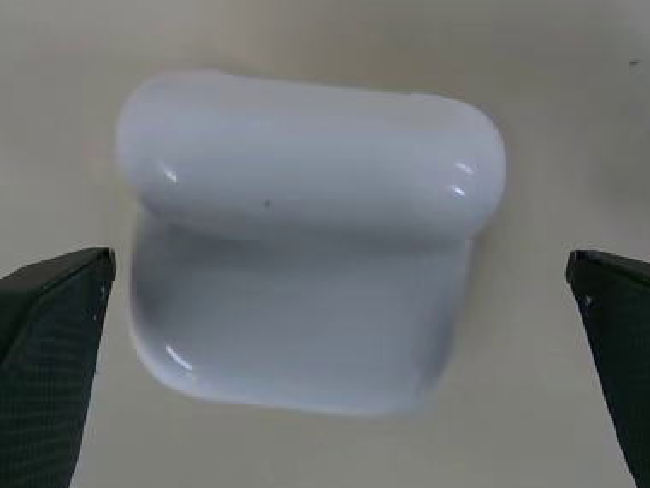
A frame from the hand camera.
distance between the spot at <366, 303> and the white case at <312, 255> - 1.1 cm.
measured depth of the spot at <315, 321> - 10.1 cm.
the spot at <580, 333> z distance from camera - 10.2 cm.
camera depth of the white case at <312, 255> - 9.9 cm.
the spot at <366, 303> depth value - 10.0 cm.
